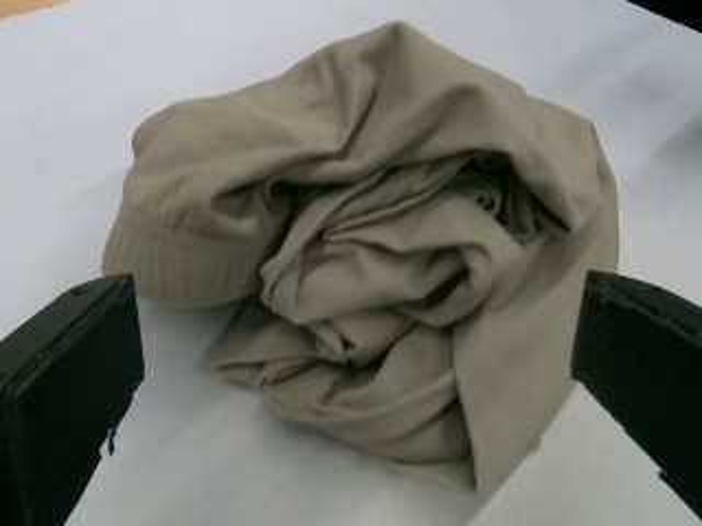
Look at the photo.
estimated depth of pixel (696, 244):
26 centimeters
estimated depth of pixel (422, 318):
16 centimeters
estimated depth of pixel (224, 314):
19 centimeters
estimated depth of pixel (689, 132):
32 centimeters
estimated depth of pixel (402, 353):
16 centimeters
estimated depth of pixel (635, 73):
36 centimeters
